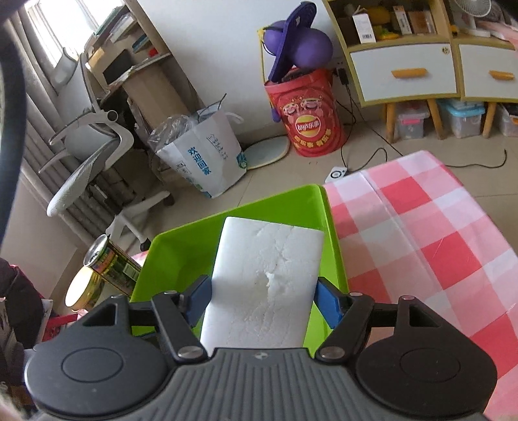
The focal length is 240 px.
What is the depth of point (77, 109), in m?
0.878
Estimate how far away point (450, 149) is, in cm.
65.8
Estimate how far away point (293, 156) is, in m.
1.051
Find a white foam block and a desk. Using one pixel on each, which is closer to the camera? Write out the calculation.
White foam block: pixel (269, 278), depth ≈ 12.7 cm
Desk: pixel (421, 233), depth ≈ 22.9 cm
Depths: 12.7 < 22.9
Closer to the camera: white foam block
